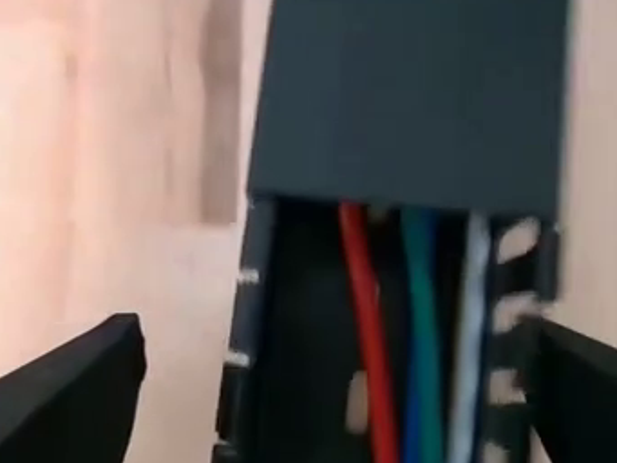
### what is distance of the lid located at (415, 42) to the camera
The lid located at (415, 42) sits about 9.6cm away.

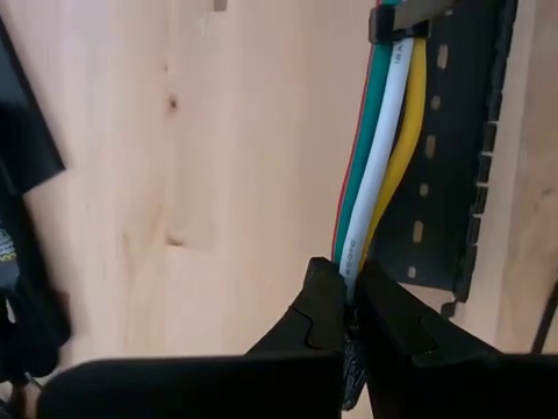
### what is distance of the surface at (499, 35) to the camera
The surface at (499, 35) sits about 19.1cm away.

